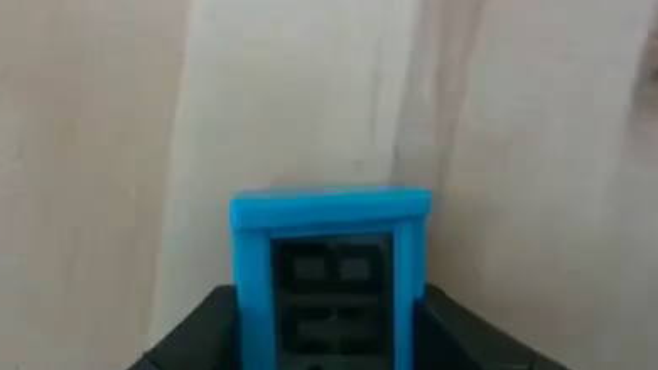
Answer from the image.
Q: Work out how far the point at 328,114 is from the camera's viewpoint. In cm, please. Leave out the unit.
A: 10.6
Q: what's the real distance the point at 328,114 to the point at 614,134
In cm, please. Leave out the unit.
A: 5.5
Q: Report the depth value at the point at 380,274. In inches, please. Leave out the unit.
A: 3.7
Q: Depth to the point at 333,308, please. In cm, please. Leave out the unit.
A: 9.4
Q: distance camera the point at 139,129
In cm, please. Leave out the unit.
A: 10.4
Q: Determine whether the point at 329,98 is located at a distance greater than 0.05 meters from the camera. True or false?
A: true
